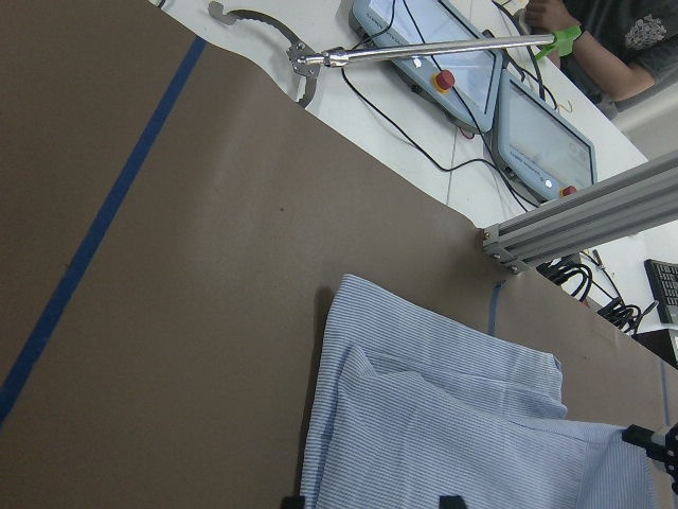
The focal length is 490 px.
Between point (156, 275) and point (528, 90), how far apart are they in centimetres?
83.7

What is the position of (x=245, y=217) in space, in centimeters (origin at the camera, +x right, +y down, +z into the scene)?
(-7.7, -3.2, 40.2)

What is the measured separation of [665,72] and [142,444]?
1579mm

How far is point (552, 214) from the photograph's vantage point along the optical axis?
1.688ft

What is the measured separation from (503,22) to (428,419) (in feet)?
3.044

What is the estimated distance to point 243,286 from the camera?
1.252 ft

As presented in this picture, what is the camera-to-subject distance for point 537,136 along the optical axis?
3.011 feet

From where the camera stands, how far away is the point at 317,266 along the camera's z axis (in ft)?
1.414

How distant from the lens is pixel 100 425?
0.297 m

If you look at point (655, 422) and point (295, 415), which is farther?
point (655, 422)

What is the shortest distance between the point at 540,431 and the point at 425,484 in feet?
0.567

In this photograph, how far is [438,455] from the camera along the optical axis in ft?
1.455

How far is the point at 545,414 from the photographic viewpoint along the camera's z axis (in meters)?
0.529

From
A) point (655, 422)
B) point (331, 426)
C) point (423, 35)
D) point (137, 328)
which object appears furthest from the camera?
point (423, 35)

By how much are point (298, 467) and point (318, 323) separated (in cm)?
11.2

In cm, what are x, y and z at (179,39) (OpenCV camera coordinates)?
(-13.5, -18.4, 41.6)

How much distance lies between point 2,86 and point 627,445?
635 millimetres

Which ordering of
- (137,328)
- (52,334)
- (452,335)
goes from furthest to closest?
(452,335), (137,328), (52,334)

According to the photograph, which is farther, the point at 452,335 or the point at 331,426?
the point at 452,335

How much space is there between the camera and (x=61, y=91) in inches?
13.52

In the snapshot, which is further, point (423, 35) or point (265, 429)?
point (423, 35)

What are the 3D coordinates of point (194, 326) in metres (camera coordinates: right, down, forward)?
(-0.103, 0.049, 0.349)

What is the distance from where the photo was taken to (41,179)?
319mm
